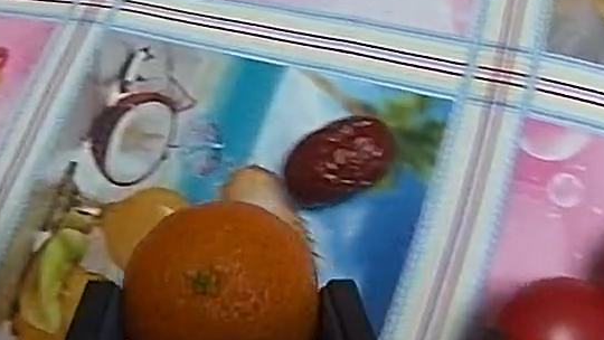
Input: Report the longest visible dimension of the dark date at column 343, row 157. Answer in centimetres. No need to be exact.
Output: Roughly 3 centimetres.
Input: dist the dark date at column 343, row 157 to the tomato at column 560, row 323 in centimetres? No need to be exact.
Output: Roughly 7 centimetres.
Input: Any idea how wide the dark date at column 343, row 157 is in centimetres? No need to be exact.
Output: Roughly 2 centimetres.
